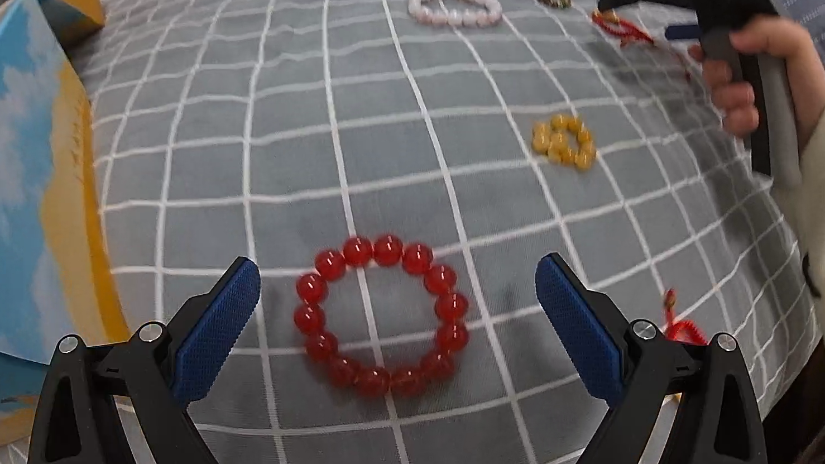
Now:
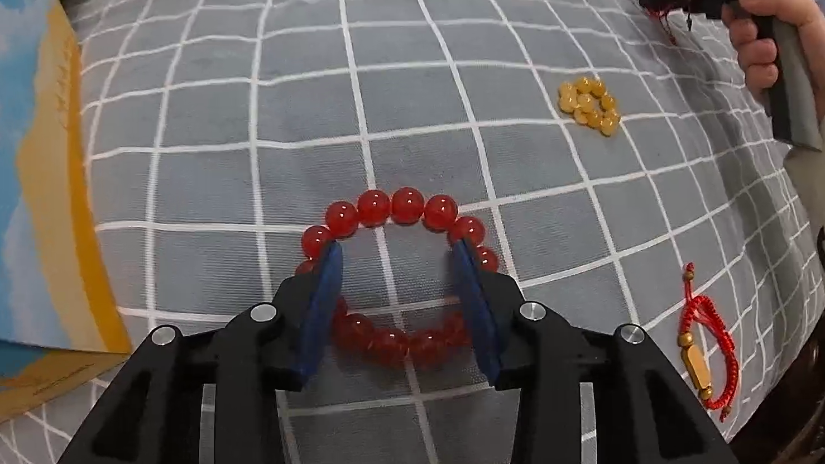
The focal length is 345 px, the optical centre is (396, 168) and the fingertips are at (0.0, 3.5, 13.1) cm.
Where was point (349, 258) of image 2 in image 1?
[336, 298]
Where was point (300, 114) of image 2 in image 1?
[288, 170]
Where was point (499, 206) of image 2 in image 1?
[471, 248]
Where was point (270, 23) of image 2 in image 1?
[261, 82]
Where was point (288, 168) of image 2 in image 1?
[278, 220]
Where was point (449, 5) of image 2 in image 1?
[427, 54]
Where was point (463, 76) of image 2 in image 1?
[437, 126]
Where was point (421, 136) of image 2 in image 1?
[398, 186]
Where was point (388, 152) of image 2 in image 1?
[368, 202]
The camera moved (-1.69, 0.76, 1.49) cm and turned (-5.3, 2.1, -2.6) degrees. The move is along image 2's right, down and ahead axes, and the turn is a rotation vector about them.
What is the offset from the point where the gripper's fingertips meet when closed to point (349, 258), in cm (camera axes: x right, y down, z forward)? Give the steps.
Match in image 1: (336, 298)
Lens distortion: too large to triangulate
Depth by eye ≈ 12.8 cm
Right of the camera = (x - centre x) × depth / focal length = (349 - 396) × 12.8 / 345 = -1.7 cm
Down from the camera = (y - centre y) × depth / focal length = (258 - 168) × 12.8 / 345 = 3.3 cm
From the fingertips = (right, down, depth) - fingertips = (-1.7, 3.3, 12.8) - (0.0, 3.5, 13.1) = (-1.7, -0.2, -0.3) cm
Would closing now pinch that exact spot? yes
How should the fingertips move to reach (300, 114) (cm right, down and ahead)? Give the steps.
Match in image 1: (288, 170)
Lens distortion: small
Without the rotation = (288, 170) rotated by (5.3, -2.1, 2.6) degrees = (274, 133)
Parallax in x = 274 - 300 = -26 px
Pixels from centre = 274 - 396 = -122 px
Depth = (focal length × move right - pixels from centre × move ahead) / parallax = (345 × (-1.69) - (-122) × 1.49) / (-26) = (-583.05 - (-181.78)) / (-26) = -401.27 / (-26) = 15.4 cm
Right of the camera ≈ -4.5 cm
Down from the camera ≈ -2.5 cm
From the fingertips = (right, down, depth) - fingertips = (-4.5, -2.5, 15.4) - (0.0, 3.5, 13.1) = (-4.5, -6.0, 2.3) cm
Would closing now pinch that exact spot? no
